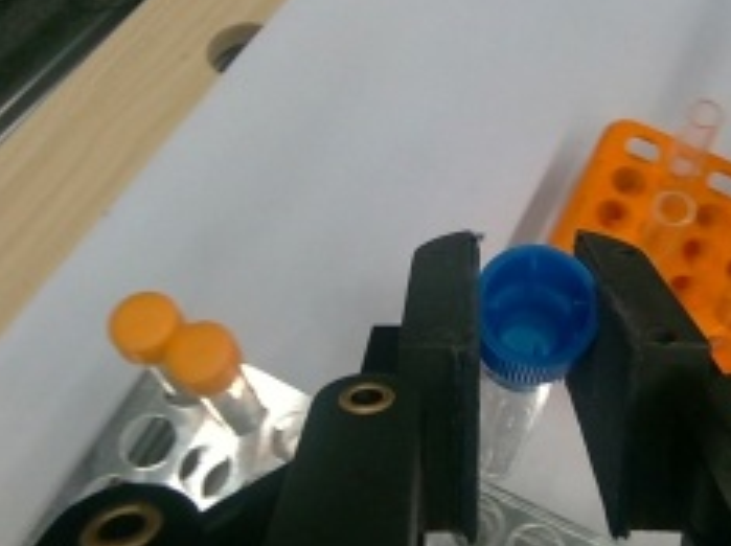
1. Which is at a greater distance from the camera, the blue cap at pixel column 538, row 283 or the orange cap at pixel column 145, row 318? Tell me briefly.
The orange cap, I'd say.
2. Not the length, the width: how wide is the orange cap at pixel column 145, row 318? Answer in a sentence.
That'd be about 1.8cm.
